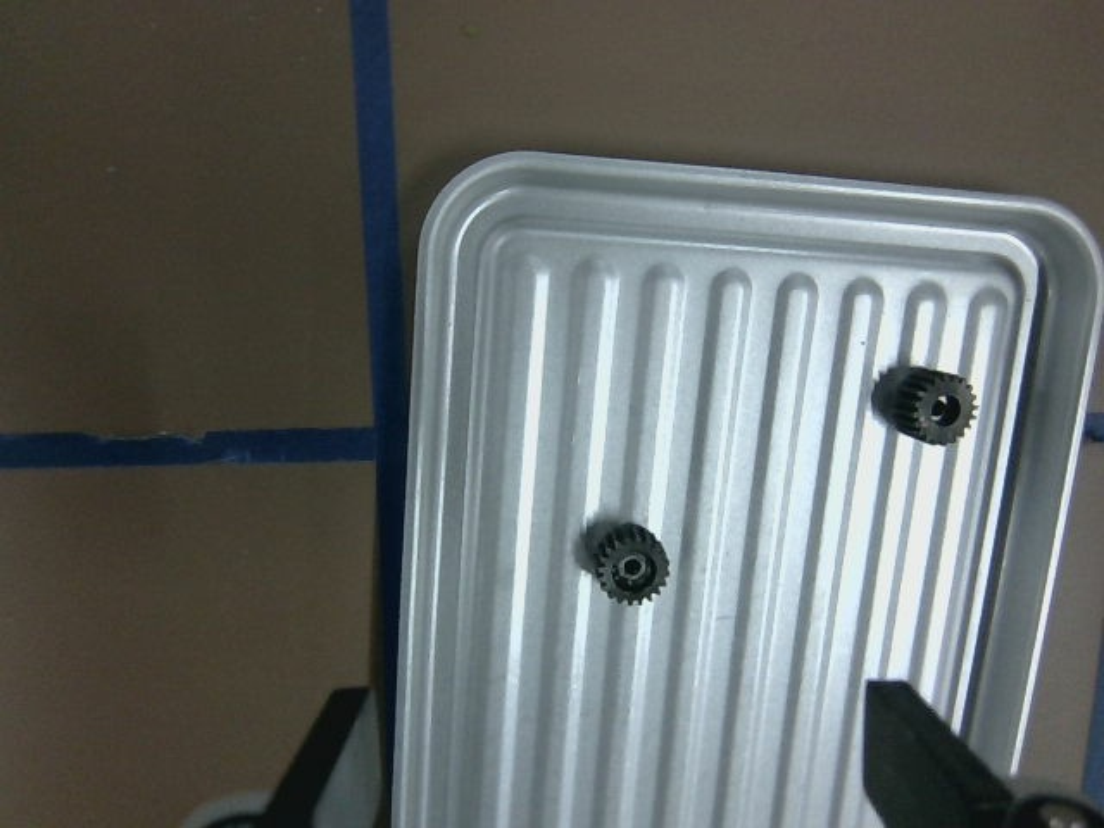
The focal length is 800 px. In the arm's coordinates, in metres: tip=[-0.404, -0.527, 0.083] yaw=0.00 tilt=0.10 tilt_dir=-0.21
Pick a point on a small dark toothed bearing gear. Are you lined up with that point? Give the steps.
Small dark toothed bearing gear: at (630, 556)
Going straight down, the gripper lands at: (570, 579)
Error right in the picture ~ 0.017 m
Error up in the picture ~ 0.009 m
Picture right, in the arm's axes = (cos(yaw), sin(yaw)) = (cos(0.00), sin(0.00)) = (1.000, 0.000)
Picture up, in the arm's axes = (-sin(yaw), cos(yaw)) = (0.000, 1.000)
Move = error right * picture right + error up * picture up = 0.017 * (1.000, 0.000) + 0.009 * (0.000, 1.000) = (0.017, 0.009) m
Goal = tip + move = (-0.404, -0.527) + (0.017, 0.009) = (-0.387, -0.518) m
Length of the move = sqrt(0.017**2 + 0.009**2) = 0.019 m
Lined up (within 0.02 m)? 0.019 < 0.02, so yes
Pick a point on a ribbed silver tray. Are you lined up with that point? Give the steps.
Ribbed silver tray: at (658, 344)
Going straight down, the gripper lands at: (570, 579)
Error right in the picture ~ 0.026 m
Error up in the picture ~ 0.070 m
Picture right, in the arm's axes = (cos(yaw), sin(yaw)) = (cos(0.00), sin(0.00)) = (1.000, 0.000)
Picture up, in the arm's axes = (-sin(yaw), cos(yaw)) = (0.000, 1.000)
Move = error right * picture right + error up * picture up = 0.026 * (1.000, 0.000) + 0.070 * (0.000, 1.000) = (0.026, 0.070) m
Goal = tip + move = (-0.404, -0.527) + (0.026, 0.070) = (-0.378, -0.457) m
Length of the move = sqrt(0.026**2 + 0.070**2) = 0.075 m
Lined up (within 0.02 m)? 0.075 >= 0.02, so no
